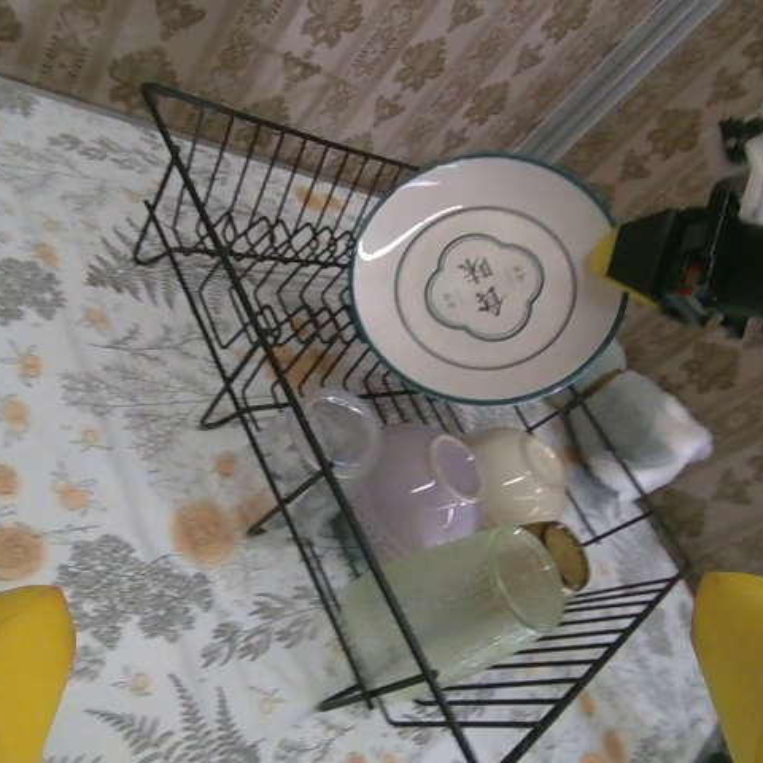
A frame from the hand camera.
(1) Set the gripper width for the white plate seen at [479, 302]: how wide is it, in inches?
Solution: 6.7 inches
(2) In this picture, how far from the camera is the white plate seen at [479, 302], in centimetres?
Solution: 46.2 centimetres
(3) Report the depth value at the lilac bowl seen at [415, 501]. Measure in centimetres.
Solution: 39.9 centimetres
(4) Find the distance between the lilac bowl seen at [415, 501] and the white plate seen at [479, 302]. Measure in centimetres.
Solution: 15.9 centimetres
